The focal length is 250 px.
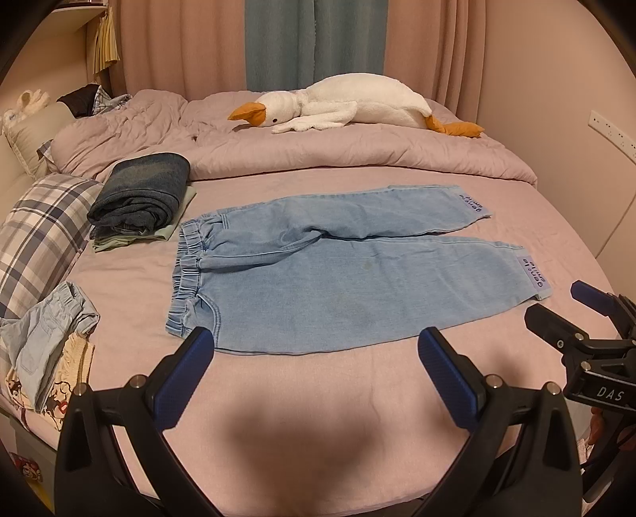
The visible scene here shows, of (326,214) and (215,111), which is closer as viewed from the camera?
(326,214)

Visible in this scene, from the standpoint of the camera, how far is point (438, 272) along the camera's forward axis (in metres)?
0.363

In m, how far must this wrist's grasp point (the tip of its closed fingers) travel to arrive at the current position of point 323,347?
0.164

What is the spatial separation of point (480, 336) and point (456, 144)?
0.643 meters

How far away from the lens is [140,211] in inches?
14.43

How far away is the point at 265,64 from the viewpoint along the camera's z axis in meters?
0.956

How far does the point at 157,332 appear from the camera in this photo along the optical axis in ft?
0.919

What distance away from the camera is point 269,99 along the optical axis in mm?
684

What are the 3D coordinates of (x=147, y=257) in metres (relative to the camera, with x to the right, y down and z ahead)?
(-0.324, -0.005, 0.380)

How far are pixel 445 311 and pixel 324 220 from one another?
0.757 feet

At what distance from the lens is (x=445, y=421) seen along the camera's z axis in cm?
20.6

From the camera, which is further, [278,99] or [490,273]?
[278,99]

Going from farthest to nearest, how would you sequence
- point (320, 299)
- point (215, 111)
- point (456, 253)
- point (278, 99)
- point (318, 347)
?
1. point (215, 111)
2. point (278, 99)
3. point (456, 253)
4. point (320, 299)
5. point (318, 347)

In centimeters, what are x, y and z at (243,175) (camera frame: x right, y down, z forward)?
(-19.4, -21.6, 58.1)

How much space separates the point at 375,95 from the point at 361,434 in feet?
2.798

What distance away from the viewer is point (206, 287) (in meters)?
0.335

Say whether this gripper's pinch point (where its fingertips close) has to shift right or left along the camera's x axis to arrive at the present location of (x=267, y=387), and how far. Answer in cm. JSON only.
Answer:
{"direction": "left", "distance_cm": 5.7}

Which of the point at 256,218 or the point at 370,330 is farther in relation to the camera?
the point at 256,218

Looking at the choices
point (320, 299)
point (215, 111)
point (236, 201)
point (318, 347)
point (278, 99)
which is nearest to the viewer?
point (318, 347)

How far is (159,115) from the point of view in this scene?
2.467ft

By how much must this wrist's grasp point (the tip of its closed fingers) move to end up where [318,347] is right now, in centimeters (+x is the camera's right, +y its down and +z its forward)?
(0.0, 7.0, 14.8)

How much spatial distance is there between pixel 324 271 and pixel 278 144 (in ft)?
1.261

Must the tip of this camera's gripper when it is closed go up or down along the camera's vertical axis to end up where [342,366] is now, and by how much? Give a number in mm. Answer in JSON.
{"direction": "down", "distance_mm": 88}

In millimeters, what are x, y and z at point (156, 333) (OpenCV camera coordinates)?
(-230, 104, 278)

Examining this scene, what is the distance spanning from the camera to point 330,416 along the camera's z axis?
0.222m

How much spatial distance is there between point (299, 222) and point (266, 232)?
56 millimetres

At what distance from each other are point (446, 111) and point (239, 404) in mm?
1437
